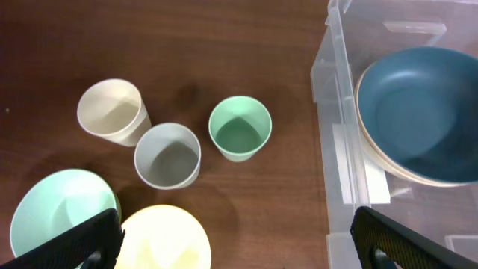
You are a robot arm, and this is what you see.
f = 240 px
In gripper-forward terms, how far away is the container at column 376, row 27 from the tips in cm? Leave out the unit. 31
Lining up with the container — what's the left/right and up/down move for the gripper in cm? right by 20, then up by 6
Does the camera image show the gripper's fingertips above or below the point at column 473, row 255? above
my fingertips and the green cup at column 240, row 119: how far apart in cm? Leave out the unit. 28
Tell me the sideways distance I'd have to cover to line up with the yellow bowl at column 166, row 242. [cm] left by 10
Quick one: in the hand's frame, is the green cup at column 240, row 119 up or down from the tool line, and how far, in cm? down by 7
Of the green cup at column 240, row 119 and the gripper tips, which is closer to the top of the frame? the green cup at column 240, row 119
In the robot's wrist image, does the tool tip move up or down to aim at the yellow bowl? down
